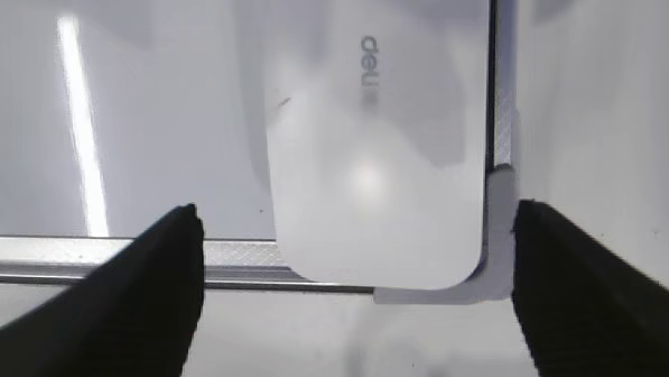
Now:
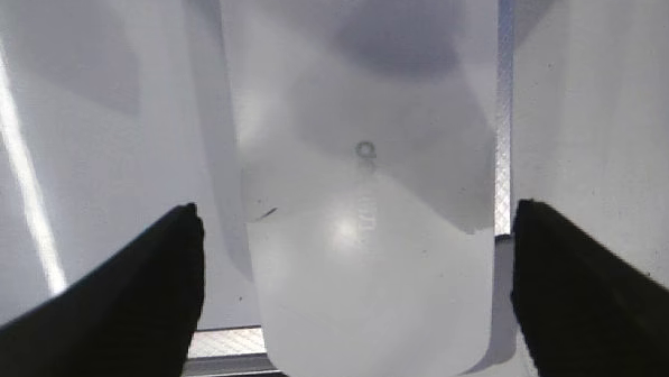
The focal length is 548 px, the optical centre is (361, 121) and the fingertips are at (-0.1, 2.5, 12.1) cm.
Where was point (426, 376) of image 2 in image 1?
[421, 286]
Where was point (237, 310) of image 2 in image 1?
[257, 221]
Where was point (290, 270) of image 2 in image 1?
[301, 163]
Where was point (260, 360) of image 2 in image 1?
[282, 273]
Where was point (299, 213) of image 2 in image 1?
[309, 103]
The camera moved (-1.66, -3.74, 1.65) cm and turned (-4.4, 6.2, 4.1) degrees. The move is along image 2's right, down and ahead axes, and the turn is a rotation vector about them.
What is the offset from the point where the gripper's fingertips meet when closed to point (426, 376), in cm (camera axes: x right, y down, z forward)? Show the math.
Match in image 1: (421, 286)
Lens distortion: small
Corrected for the turn = (421, 286) rotated by (4.4, -6.2, -4.1) degrees = (371, 238)
Parallax in y = 238 - 376 = -138 px
Pixels from centre = 238 - 121 = 117 px
Depth = (focal length * move down - pixels from centre * move ahead) / parallax = (548 * (-3.74) - 117 * 1.65) / (-138) = (-2049.52 - 193.05) / (-138) = -2242.57 / (-138) = 16.3 cm
Right of the camera = (x - centre x) * depth / focal length = (426 - 361) * 16.3 / 548 = 1.9 cm
Down from the camera = (y - centre y) * depth / focal length = (376 - 121) * 16.3 / 548 = 7.6 cm
From the fingertips = (right, down, depth) - fingertips = (1.9, 7.6, 16.3) - (-0.1, 2.5, 12.1) = (2.0, 5.1, 4.2) cm
Would closing now pinch that exact spot? no
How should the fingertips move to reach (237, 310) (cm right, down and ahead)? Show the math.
Match in image 1: (257, 221)
Lens distortion: small
Corrected for the turn = (257, 221) rotated by (4.4, -6.2, -4.1) degrees = (202, 189)
Parallax in y = 189 - 310 = -121 px
Pixels from centre = 189 - 121 = 68 px
Depth = (focal length * move down - pixels from centre * move ahead) / parallax = (548 * (-3.74) - 68 * 1.65) / (-121) = (-2049.52 - 112.2) / (-121) = -2161.72 / (-121) = 17.9 cm
Right of the camera = (x - centre x) * depth / focal length = (237 - 361) * 17.9 / 548 = -4.1 cm
Down from the camera = (y - centre y) * depth / focal length = (310 - 121) * 17.9 / 548 = 6.2 cm
From the fingertips = (right, down, depth) - fingertips = (-4.1, 6.2, 17.9) - (-0.1, 2.5, 12.1) = (-4.0, 3.7, 5.8) cm
Would closing now pinch that exact spot? no
